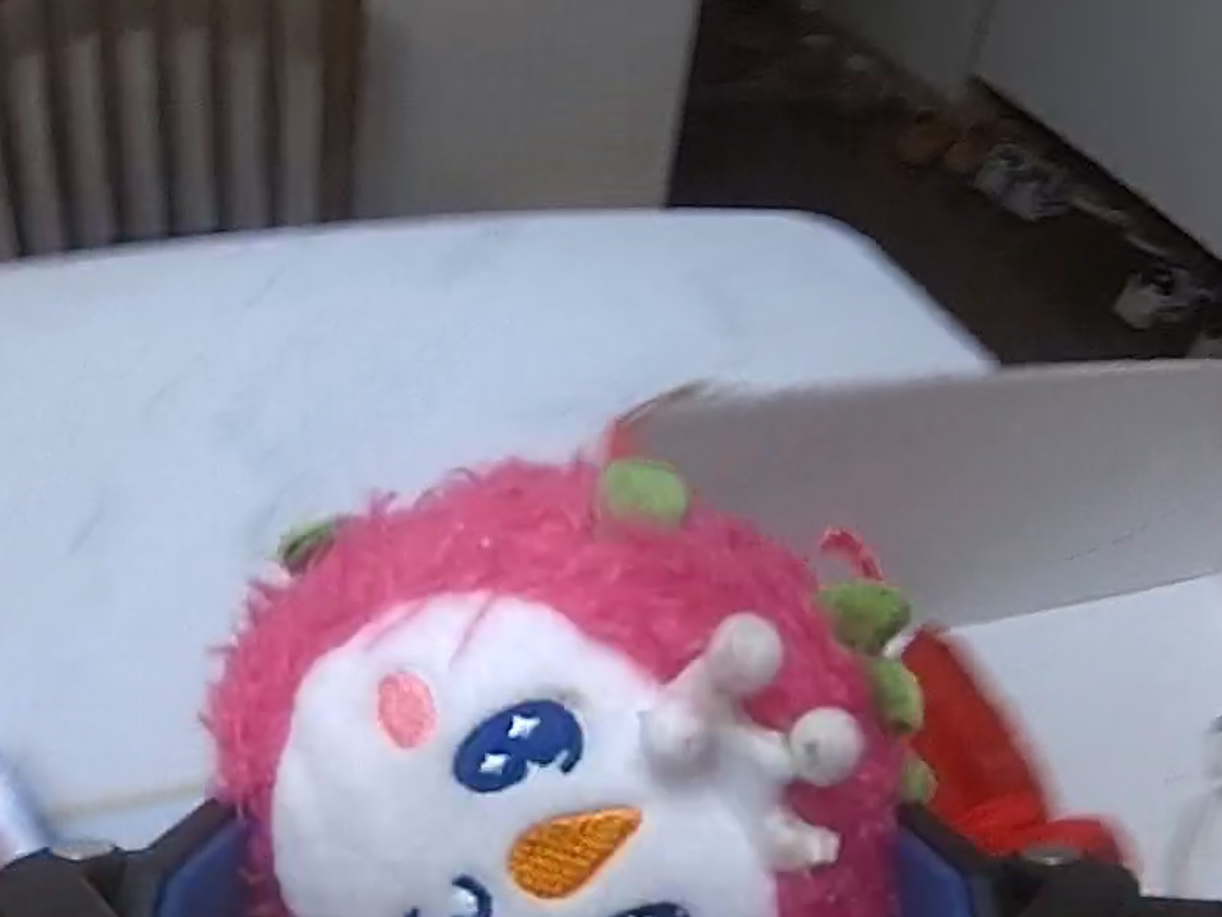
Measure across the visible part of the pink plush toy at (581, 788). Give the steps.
Actual span ≈ 7.9 cm
Opposite edges: (219, 791), (898, 787)
Apparent span = sqrt((898 - 219)^2 + (791 - 787)^2) = 679 px
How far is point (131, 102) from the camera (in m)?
1.014
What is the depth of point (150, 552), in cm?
37.4
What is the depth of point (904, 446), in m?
0.316
